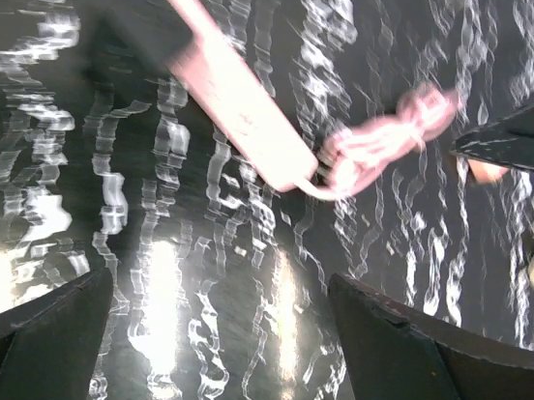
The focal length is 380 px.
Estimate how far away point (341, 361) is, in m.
0.416
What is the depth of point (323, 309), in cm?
40.6
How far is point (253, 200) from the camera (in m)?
0.372
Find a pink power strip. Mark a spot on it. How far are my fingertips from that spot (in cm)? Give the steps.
Where the fingertips would meet: at (220, 279), depth ≈ 14.9 cm
Pink power strip: at (210, 68), depth ≈ 31.4 cm
Forward = object depth − fingertip depth = 31.4 − 14.9 = 16.5 cm
Right of the fingertips ≈ -1.1 cm
Down from the fingertips ≈ -15.5 cm
Straight-line distance = √(forward² + right² + down²) = √(16.5² + (-1.1)² + (-15.5)²) = 22.7 cm
